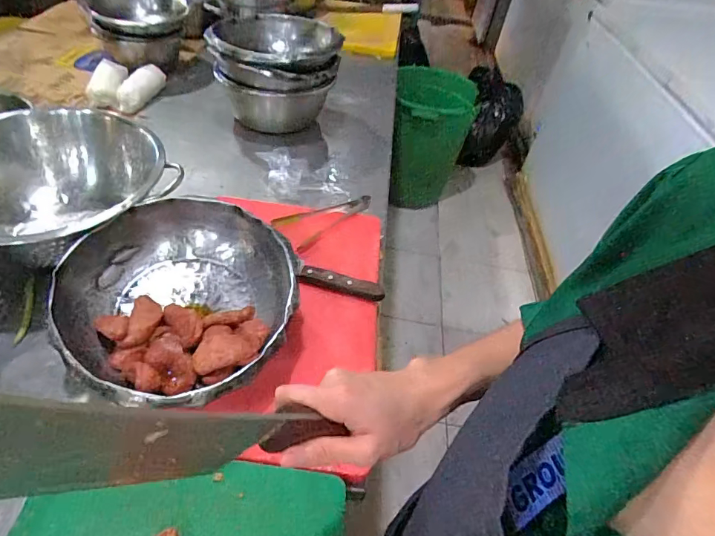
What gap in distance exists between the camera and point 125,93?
0.981 m

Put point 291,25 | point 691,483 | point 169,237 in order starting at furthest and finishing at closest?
point 291,25 > point 169,237 > point 691,483

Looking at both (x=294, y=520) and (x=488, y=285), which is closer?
(x=294, y=520)

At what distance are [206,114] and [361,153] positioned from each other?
383mm

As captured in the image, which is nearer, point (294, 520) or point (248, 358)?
point (294, 520)

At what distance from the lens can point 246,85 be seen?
885 millimetres

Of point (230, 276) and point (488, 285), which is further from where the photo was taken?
point (488, 285)

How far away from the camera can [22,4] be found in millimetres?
1988

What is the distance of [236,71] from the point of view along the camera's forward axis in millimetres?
859

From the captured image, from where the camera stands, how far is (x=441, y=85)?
2.304 metres

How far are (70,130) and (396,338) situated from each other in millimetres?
1351

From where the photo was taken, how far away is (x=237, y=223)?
602mm

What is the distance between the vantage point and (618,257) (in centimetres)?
25.9

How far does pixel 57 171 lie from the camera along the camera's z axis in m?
0.686

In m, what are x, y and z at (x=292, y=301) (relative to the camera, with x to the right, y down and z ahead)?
(-0.079, 0.040, 0.524)

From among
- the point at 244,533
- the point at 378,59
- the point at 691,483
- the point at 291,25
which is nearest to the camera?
the point at 691,483

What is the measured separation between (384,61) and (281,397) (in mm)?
1461

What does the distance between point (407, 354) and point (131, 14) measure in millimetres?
1443

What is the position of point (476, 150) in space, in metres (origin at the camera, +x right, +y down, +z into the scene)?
(0.709, -0.709, 2.729)

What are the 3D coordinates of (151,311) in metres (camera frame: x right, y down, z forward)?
(-0.266, 0.056, 0.547)

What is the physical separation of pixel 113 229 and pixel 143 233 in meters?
0.038

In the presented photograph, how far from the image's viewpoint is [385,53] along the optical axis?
1.534 meters

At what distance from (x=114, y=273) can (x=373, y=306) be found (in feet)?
1.184
